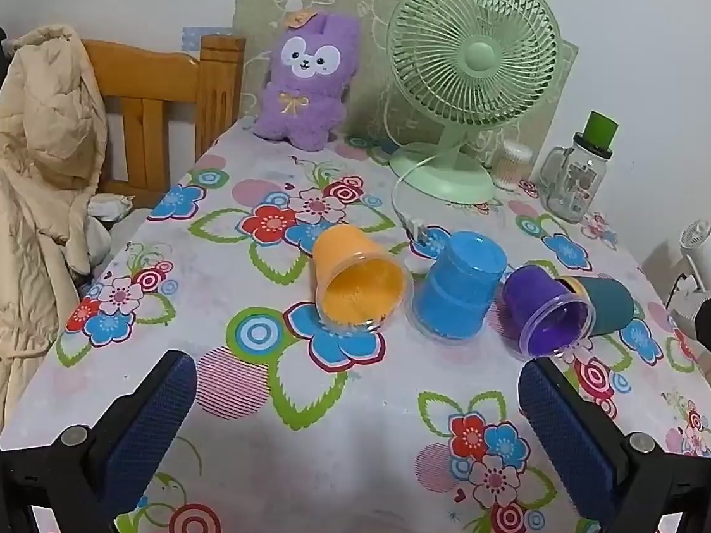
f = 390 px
Two boxes are each made to snugly fit one item, the blue cup at x=457, y=288 or the purple plush. Which box is made for the blue cup at x=457, y=288, the smaller box or the bigger box?
A: the bigger box
B: the smaller box
B: the smaller box
If this photo were converted to a disparity image with closer points shown lighter, which would be lighter, the purple plush or the blue cup at x=457, y=288?
A: the blue cup
B: the purple plush
A: the blue cup
Pulled directly away from the camera, would the purple plush lead the way ahead of the purple cup at x=544, y=310?
A: yes
B: no
A: yes
If a level laser beam moves upward across the image from its bottom, which of the green desk fan or the blue cup at x=457, y=288 does it cross first?
A: the green desk fan
B: the blue cup
B: the blue cup
